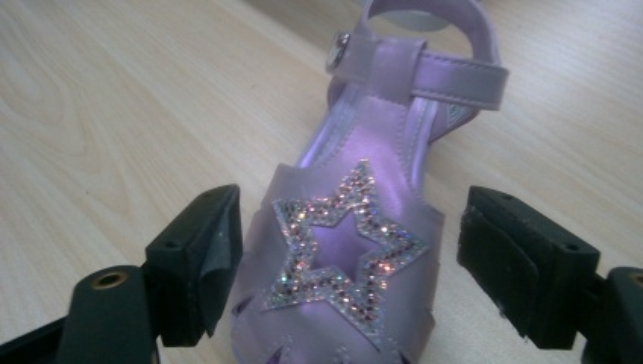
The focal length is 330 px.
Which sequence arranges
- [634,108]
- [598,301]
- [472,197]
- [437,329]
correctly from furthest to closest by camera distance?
[634,108]
[437,329]
[472,197]
[598,301]

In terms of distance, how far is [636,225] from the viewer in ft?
0.478

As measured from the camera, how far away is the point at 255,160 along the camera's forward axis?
16.4cm

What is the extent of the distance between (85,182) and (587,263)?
0.191 metres

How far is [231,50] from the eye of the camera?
0.682ft

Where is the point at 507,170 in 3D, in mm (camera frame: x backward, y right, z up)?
(-161, 91, 5)

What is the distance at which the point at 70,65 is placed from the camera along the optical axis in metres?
0.201

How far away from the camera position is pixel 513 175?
0.159m

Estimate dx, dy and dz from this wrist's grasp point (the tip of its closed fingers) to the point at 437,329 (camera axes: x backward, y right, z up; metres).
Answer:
(-0.011, 0.035, -0.049)

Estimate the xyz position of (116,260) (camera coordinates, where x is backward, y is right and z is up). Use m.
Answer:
(-0.138, -0.086, -0.033)

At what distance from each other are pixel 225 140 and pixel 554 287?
0.150 meters

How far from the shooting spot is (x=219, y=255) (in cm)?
7.8

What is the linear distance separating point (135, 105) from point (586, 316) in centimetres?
20.8

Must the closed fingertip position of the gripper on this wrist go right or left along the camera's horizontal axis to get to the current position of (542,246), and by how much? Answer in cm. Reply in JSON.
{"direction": "right", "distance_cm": 3.6}

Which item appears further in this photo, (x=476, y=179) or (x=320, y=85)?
(x=320, y=85)

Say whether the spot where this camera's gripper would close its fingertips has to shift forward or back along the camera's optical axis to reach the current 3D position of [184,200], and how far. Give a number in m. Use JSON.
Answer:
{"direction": "forward", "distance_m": 0.040}

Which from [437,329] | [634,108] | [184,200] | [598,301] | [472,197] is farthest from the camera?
[634,108]

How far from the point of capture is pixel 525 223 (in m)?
0.072

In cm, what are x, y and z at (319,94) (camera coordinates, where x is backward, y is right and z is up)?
(-18.8, -0.1, 5.0)

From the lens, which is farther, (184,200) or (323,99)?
(323,99)

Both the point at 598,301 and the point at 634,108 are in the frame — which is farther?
the point at 634,108

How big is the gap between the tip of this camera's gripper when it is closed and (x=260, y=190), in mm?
57

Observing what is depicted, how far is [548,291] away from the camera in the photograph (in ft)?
0.213

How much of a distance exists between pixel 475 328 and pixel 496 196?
6.6 centimetres

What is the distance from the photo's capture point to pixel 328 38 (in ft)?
0.703

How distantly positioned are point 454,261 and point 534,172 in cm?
6.6

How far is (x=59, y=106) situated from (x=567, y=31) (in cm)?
31.9
